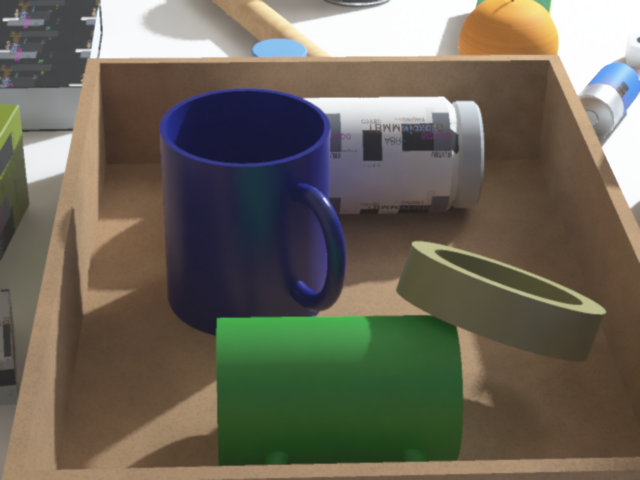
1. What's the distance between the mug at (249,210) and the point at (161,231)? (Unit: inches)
The vector from the mug at (249,210) to the point at (161,231) has a length of 5.8 inches.
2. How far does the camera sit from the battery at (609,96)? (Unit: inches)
Along the camera's viewing axis, the battery at (609,96) is 38.2 inches out.
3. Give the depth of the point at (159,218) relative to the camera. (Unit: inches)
From the lens, the point at (159,218) is about 34.6 inches away.
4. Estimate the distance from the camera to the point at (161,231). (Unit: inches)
The range from the camera to the point at (161,231) is 34.1 inches.
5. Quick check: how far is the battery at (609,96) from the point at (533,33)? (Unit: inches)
A straight line from the battery at (609,96) to the point at (533,33) would be 2.9 inches long.
